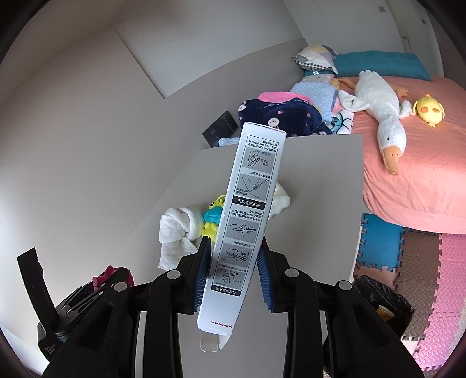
camera-to-long white carton at (254, 172) distance = 10 cm
